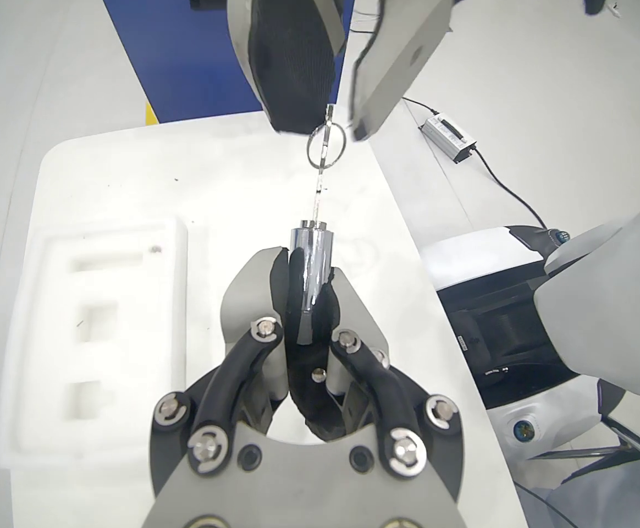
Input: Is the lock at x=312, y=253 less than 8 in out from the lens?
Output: yep
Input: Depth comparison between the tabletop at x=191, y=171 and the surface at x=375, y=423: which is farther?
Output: the tabletop at x=191, y=171
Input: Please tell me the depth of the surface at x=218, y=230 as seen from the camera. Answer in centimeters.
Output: about 40.7 cm
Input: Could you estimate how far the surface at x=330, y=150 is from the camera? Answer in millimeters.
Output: about 498 mm
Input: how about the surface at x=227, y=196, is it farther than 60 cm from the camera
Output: nope
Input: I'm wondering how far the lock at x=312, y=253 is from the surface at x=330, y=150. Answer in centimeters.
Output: about 44.2 cm
